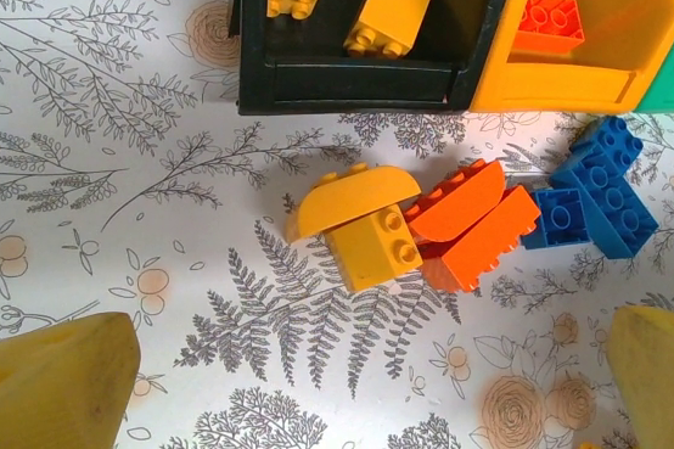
If the yellow brick at (374,248) were shoved straight toward the blue lego at (560,223), which way would it slide in the camera's view, right or left? -> right
If the arm slides the yellow brick at (374,248) to the right in the image, does that move it away from or toward the blue lego at (560,223)? -> toward
